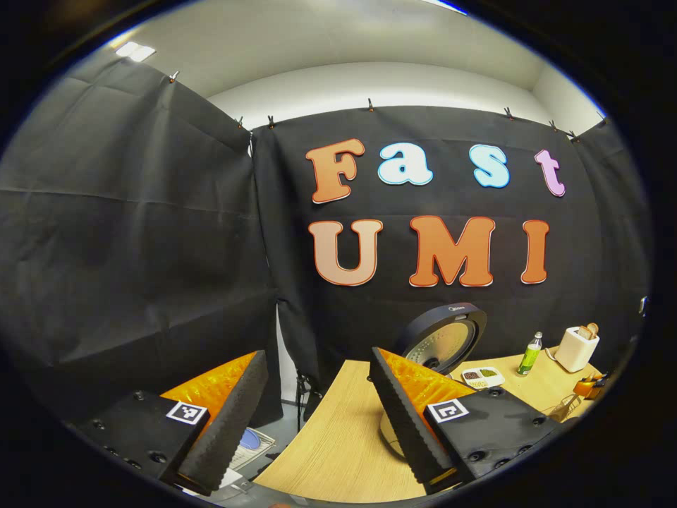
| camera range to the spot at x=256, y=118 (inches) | 42 |
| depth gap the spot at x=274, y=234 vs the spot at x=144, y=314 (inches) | 25 |
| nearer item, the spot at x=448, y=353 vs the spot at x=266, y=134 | spot at x=448, y=353 |
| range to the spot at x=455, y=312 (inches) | 14 |
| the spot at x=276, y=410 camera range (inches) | 38 |
